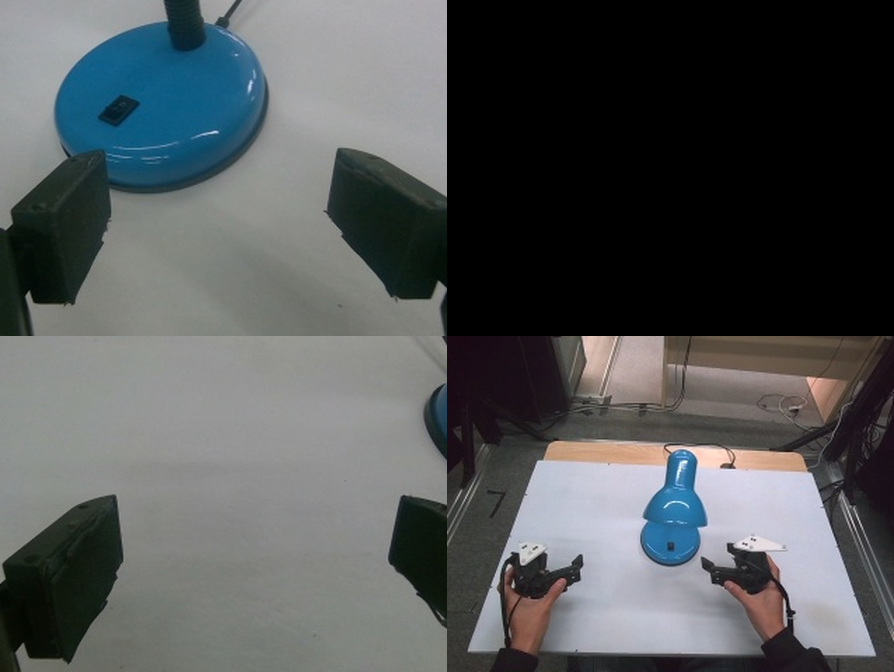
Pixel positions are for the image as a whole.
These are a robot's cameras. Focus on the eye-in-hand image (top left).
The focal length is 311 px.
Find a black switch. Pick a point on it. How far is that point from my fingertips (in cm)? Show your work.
Where the fingertips would meet: at (221, 188), depth ~ 11.2 cm
Black switch: at (118, 109), depth ~ 18.4 cm
Forward = object depth - fingertip depth = 18.4 - 11.2 = 7.2 cm
Right of the fingertips ~ -5.5 cm
Down from the fingertips ~ -4.3 cm
Straight-line distance = sqrt(forward**2 + right**2 + down**2) = sqrt(7.2**2 + (-5.5)**2 + (-4.3)**2) = 10.0 cm
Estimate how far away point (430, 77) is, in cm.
19.7
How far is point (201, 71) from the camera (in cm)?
19.4
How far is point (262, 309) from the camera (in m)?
0.14
